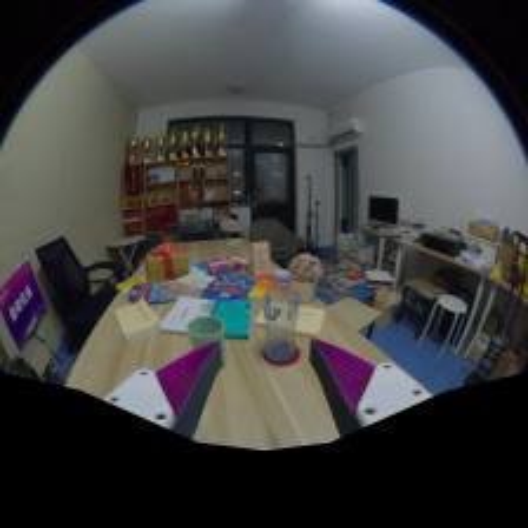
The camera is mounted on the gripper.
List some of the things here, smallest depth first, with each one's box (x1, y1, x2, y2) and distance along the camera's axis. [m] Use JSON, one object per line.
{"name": "green cup", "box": [186, 316, 226, 365], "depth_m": 0.436}
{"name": "cream notebook", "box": [116, 299, 160, 339], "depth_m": 0.545}
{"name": "cream notebook", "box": [255, 306, 325, 337], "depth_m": 0.592}
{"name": "teal book", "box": [210, 299, 252, 339], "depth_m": 0.613}
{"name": "white book", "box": [160, 297, 214, 332], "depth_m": 0.632}
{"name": "gold gift box", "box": [146, 250, 189, 283], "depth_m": 0.883}
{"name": "gold trophy", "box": [127, 137, 139, 165], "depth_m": 2.480}
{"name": "black office chair", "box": [179, 219, 217, 240], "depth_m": 2.491}

